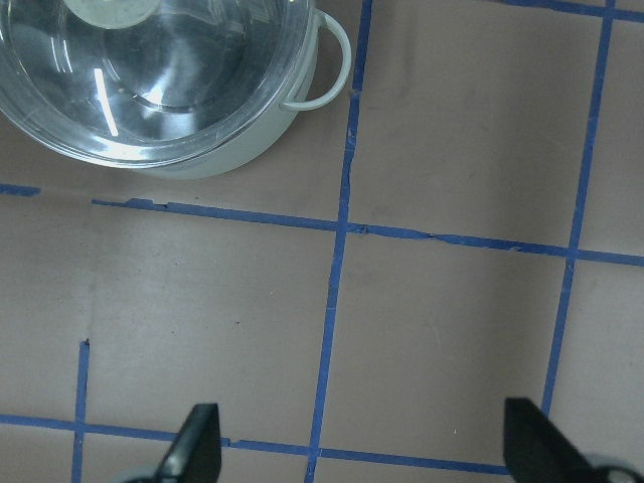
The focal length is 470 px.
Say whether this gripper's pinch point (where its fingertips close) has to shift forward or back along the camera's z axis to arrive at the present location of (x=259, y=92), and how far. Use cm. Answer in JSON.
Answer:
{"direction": "forward", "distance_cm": 17.2}

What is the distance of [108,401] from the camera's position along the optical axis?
0.48 m

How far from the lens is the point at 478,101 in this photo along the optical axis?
460mm

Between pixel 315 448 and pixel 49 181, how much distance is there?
382mm

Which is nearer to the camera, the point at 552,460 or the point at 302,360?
the point at 552,460

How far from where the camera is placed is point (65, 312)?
0.47 meters

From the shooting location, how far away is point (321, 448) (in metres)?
0.49

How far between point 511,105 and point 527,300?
0.647ft

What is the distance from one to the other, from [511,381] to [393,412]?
0.415 ft

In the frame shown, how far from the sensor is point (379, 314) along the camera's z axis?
479 mm

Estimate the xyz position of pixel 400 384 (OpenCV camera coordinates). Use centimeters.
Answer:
(8.0, 14.9, 48.6)

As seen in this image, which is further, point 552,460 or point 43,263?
point 43,263

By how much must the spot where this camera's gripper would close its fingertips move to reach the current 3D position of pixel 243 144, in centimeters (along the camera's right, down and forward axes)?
(-7.6, -13.4, 21.0)

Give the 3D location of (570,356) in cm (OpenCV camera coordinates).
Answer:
(25.6, 12.0, 48.6)

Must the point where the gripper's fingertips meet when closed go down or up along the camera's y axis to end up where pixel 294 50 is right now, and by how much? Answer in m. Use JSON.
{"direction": "up", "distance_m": 0.192}

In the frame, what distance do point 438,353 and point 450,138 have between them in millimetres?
219

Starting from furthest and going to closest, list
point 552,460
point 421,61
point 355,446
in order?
point 355,446 → point 421,61 → point 552,460

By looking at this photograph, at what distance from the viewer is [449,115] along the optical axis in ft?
1.51

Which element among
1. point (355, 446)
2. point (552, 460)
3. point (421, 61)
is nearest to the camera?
point (552, 460)

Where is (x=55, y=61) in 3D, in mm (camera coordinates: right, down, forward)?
(-210, -141, 365)

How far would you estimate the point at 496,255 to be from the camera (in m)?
0.47

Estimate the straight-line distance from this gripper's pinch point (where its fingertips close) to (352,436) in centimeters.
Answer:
36.2

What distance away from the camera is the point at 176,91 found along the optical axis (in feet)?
1.35

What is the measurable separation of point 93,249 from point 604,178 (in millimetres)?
518

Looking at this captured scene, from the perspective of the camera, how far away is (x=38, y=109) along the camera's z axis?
12.97 inches

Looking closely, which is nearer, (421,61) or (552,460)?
(552,460)

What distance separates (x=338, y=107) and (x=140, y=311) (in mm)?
286
